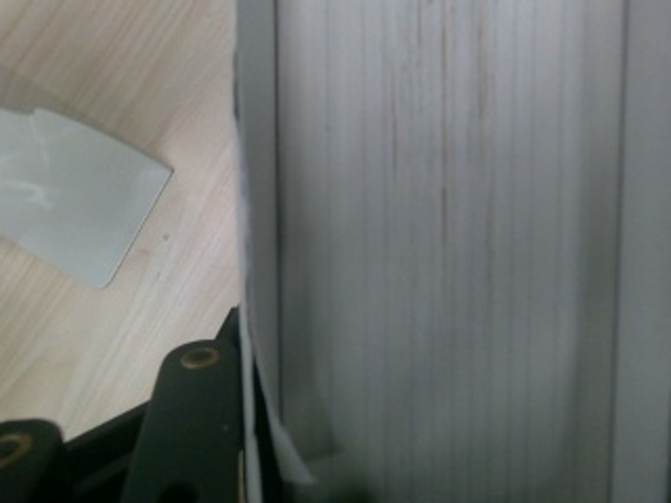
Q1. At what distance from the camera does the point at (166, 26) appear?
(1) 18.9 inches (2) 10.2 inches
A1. 2

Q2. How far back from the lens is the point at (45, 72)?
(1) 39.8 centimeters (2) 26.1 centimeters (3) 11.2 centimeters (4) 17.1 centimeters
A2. 2

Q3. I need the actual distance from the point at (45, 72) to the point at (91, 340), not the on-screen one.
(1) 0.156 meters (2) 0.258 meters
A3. 1

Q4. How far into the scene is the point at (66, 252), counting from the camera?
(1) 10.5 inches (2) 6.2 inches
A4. 1

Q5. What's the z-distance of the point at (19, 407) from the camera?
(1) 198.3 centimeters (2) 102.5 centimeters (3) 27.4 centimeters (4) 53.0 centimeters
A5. 3

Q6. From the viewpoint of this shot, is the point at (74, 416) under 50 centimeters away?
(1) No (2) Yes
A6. 2

